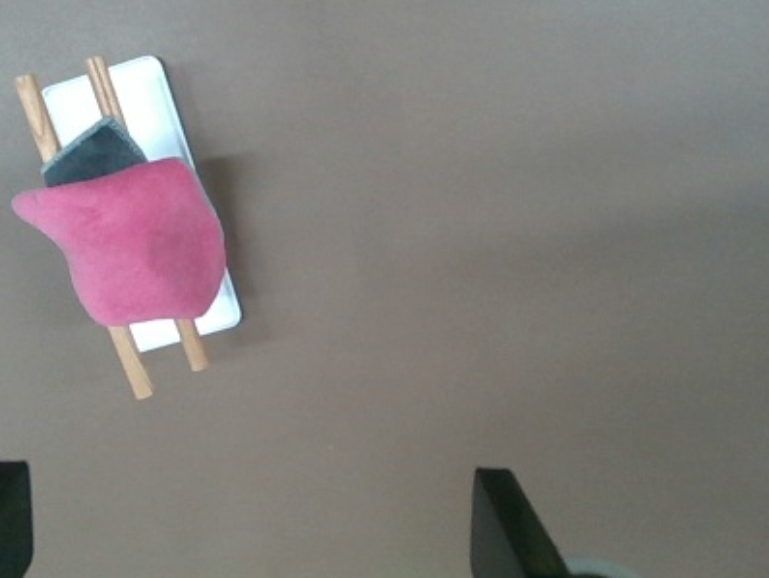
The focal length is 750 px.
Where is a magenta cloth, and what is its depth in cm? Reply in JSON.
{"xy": [138, 232], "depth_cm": 46.2}
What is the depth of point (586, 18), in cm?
61.0
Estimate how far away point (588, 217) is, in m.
0.640
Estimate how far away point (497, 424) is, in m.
0.675
